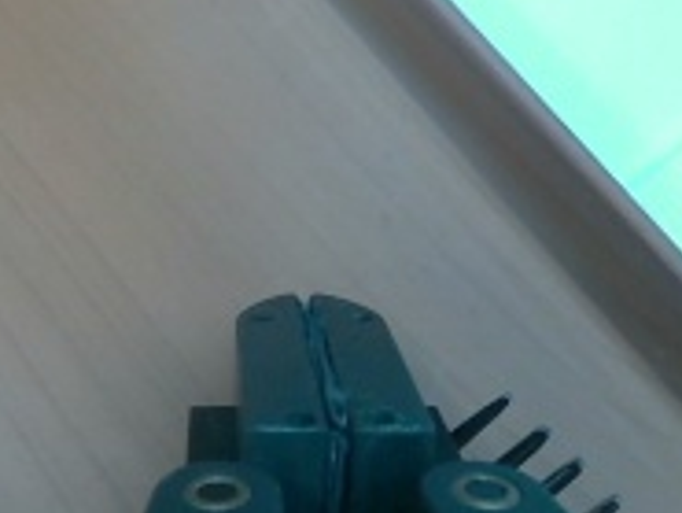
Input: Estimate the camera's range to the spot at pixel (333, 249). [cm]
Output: 12.1 cm.
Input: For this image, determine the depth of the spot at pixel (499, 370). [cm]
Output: 11.9 cm.
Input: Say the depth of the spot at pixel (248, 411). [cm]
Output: 7.6 cm.
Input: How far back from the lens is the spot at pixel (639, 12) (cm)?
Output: 14.7 cm.
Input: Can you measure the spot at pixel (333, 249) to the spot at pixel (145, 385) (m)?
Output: 0.034 m.
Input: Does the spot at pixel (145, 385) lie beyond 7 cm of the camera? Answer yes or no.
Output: Yes.
